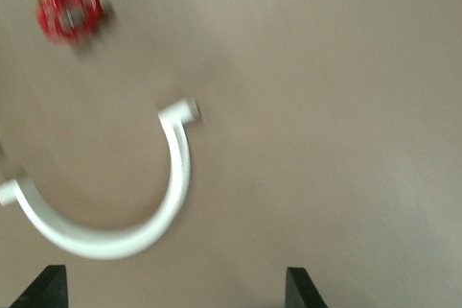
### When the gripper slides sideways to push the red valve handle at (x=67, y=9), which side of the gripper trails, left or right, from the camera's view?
Right.

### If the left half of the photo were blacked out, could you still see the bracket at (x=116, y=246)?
No.

